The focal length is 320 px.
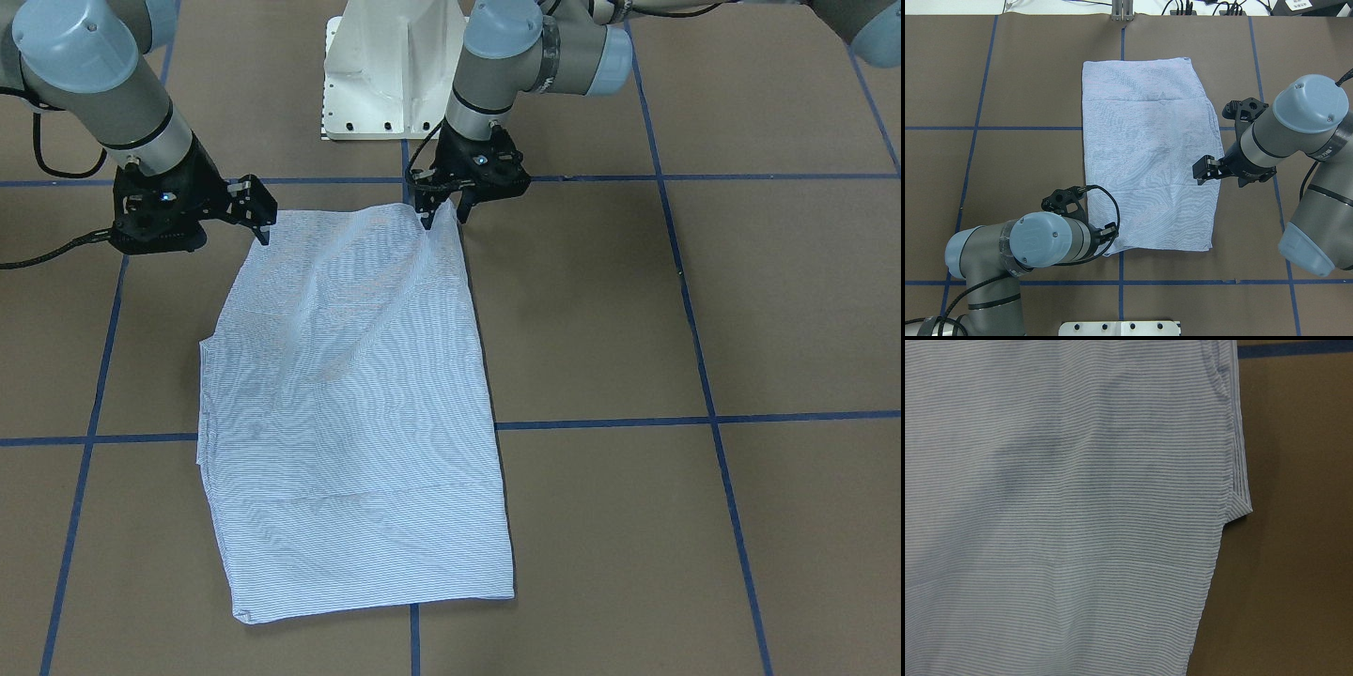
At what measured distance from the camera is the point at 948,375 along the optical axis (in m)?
0.28

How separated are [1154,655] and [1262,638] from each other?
8.7cm

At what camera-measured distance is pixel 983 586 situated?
0.906ft

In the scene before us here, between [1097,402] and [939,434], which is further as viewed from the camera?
[939,434]

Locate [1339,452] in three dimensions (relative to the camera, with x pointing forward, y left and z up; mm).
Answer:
(245, -159, 41)

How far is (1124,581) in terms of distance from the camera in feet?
0.85

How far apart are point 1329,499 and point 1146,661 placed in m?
0.19

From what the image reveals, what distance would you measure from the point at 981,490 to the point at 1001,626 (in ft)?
0.37

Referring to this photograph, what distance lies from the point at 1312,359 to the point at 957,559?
0.33 m

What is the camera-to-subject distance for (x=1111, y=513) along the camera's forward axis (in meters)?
0.26

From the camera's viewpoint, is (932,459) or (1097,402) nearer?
(1097,402)

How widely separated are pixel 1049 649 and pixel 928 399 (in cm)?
23.9

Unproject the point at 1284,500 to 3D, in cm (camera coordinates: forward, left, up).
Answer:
(25.1, -11.9, 0.5)

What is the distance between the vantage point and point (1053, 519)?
26.2 cm

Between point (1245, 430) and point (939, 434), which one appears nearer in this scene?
point (1245, 430)

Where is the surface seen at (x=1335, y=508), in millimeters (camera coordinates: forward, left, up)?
(246, -157, -1)

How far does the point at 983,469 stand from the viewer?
261mm

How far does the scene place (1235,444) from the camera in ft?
0.81

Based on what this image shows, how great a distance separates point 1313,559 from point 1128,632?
0.15m

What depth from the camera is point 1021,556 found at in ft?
0.89

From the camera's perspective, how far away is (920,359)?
28.1 centimetres
